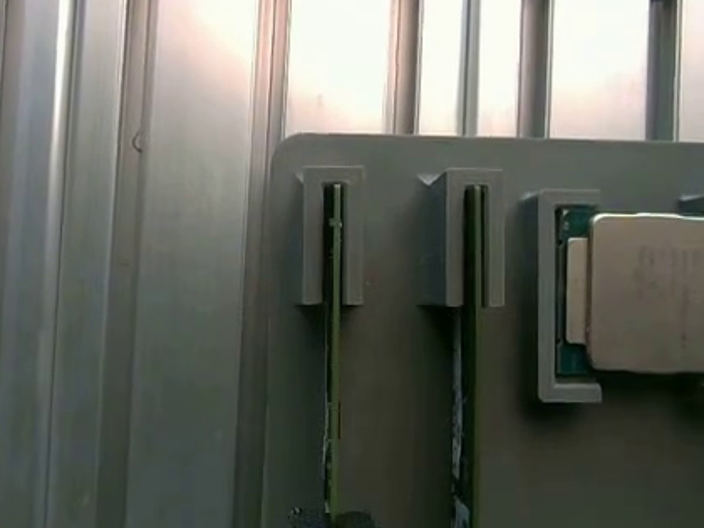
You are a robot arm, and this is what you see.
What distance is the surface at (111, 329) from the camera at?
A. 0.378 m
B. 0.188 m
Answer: B
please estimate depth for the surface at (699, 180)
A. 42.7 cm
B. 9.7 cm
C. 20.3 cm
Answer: C
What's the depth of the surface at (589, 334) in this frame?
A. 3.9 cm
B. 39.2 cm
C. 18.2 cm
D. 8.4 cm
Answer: C
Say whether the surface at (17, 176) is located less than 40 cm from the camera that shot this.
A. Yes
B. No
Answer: A
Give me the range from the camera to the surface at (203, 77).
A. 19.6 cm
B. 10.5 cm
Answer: A
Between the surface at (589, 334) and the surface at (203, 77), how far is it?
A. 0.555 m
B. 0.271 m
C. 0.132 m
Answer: C
